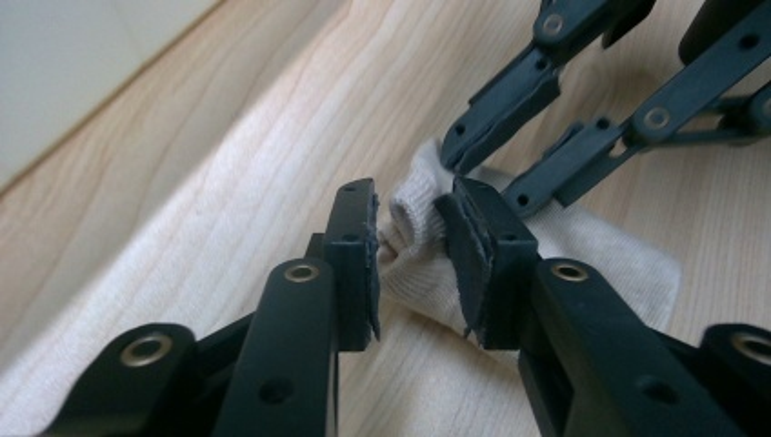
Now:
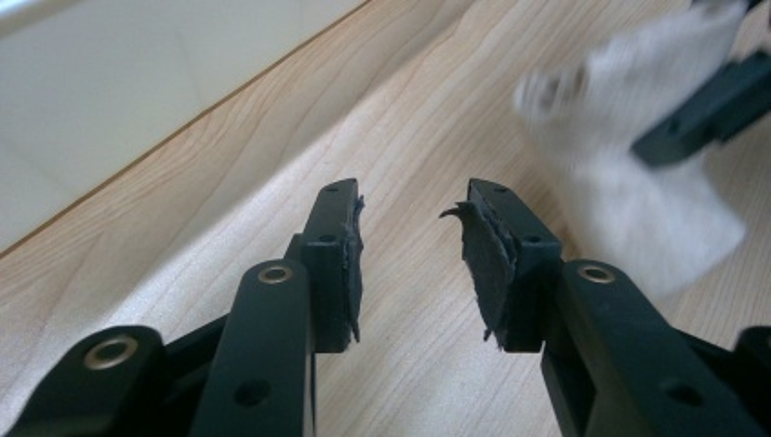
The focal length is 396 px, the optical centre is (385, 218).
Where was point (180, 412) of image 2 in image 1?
on the gripper
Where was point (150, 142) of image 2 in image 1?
out of view
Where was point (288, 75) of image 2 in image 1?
[137, 104]
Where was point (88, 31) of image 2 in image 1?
out of view
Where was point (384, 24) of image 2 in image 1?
[258, 17]
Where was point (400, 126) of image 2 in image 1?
[292, 145]
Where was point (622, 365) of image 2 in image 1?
on the gripper
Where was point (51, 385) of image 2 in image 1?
on the gripper
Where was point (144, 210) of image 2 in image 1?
out of view
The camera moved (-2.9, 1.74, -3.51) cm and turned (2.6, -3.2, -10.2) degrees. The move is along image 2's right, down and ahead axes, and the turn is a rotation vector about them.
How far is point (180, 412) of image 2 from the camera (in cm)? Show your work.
Same point in image 1: it moves with the camera, so can't triangulate
Depth ≈ 6.2 cm
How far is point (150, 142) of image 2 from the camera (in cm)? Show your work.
Same point in image 1: out of view, so can't triangulate
Depth ≈ 15.3 cm
